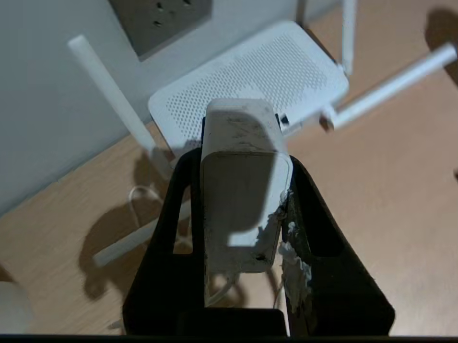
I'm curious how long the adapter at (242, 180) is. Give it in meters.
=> That's around 0.070 metres.
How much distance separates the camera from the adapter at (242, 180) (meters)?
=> Maybe 0.101 metres.
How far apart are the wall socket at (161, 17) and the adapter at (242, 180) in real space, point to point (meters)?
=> I get 0.218 metres.
